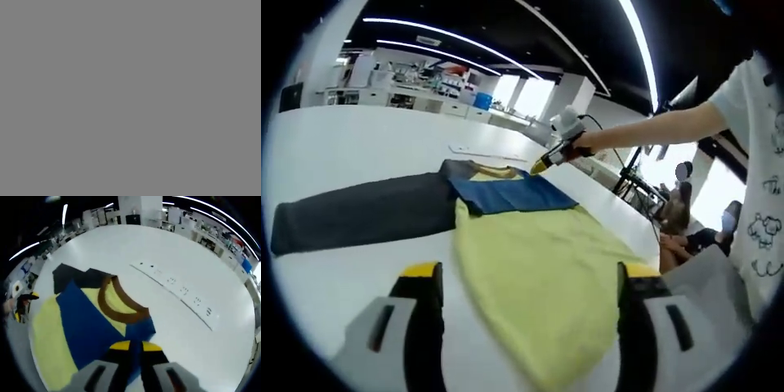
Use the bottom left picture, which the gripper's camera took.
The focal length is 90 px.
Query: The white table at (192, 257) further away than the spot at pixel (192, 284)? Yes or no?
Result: yes
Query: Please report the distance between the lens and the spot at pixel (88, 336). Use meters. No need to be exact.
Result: About 0.14 m.
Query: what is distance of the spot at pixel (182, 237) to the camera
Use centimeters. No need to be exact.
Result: 47 cm, roughly.
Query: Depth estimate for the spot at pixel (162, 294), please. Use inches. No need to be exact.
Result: It's 8 in away.
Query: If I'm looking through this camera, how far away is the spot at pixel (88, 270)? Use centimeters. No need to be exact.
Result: Around 24 cm.
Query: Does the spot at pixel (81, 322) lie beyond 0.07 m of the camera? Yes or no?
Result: yes
